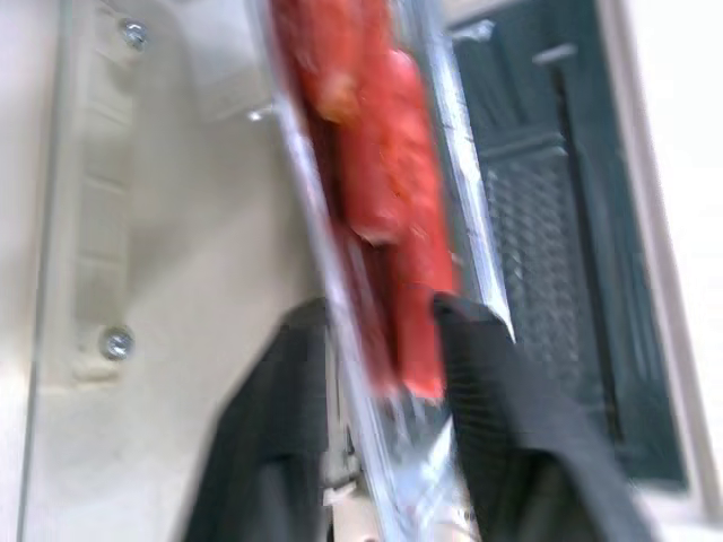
**From the camera's point of view, is the spot at 377,121 more than 20 centimeters away?**
No

**Now determine: the spot at 278,357 or the spot at 340,230, which is farther from the camera?**
spot at 340,230

**Give me the depth of the spot at 410,269. In cm, please. No need to be exact. Digits only.**
12

**depth from camera for the spot at 423,388
In cm, please. No need to be exact. Digits only.**
12

**The spot at 301,76 is less than 7.4 centimeters from camera, true?**
No

**Now find how far the spot at 366,165 is from the spot at 410,269. In cm, please. No need to be exact. Digits only.**
3

**What's the depth to the spot at 366,165 (cm)? No need to be exact. Digits only.**
12

